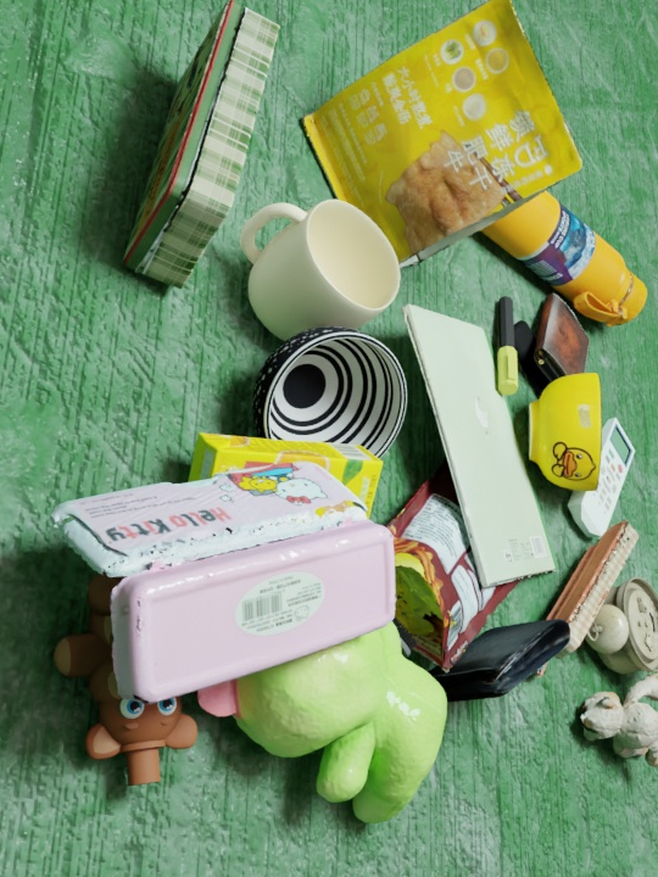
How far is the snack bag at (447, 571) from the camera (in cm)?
95.3
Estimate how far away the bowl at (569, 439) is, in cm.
110.2
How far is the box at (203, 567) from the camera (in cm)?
69.1
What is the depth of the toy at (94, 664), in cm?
69.1
